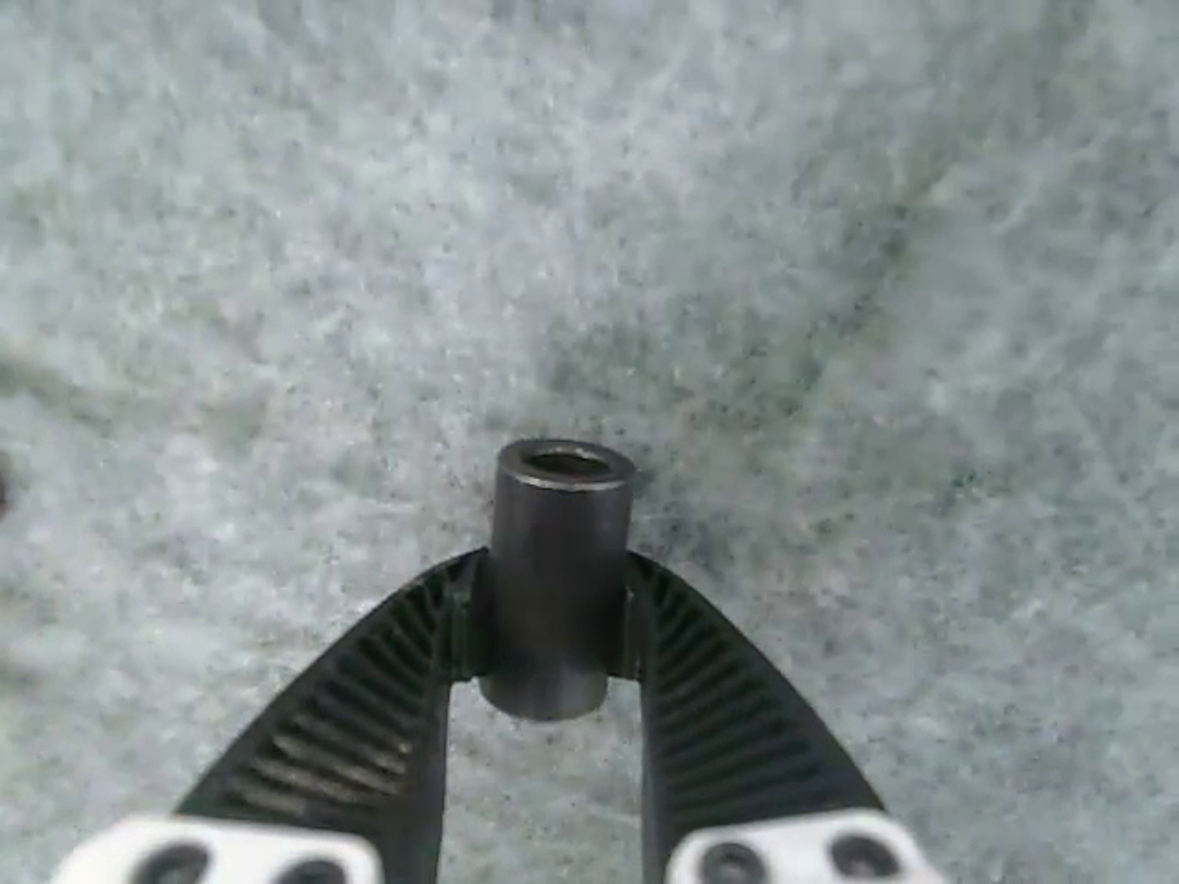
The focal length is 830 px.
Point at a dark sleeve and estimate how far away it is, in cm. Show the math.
Position in the image: (555, 555)
Edges: (547, 719), (566, 440)
Apparent size = √((566 − 547)² + (719 − 440)²) = 280 px
True size ≈ 3.9 cm
Distance from the camera = focal length × true size / apparent size = 830 × 3.9 / 280 = 11.6 cm
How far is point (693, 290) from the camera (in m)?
0.120
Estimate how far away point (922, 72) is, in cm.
11.2
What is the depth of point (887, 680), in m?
0.136
